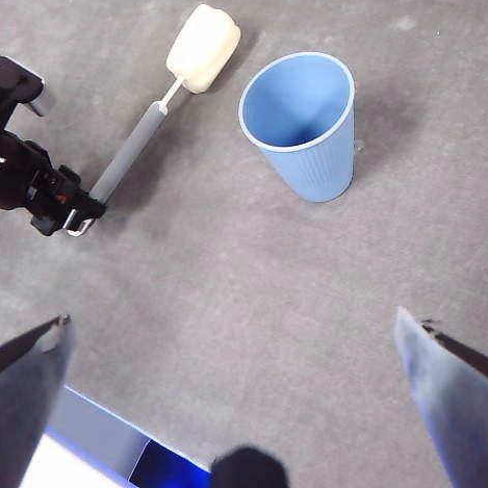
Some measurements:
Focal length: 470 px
1. How far is the cup from the end effector fingertips? Report lengths in cm.
28.4 centimetres
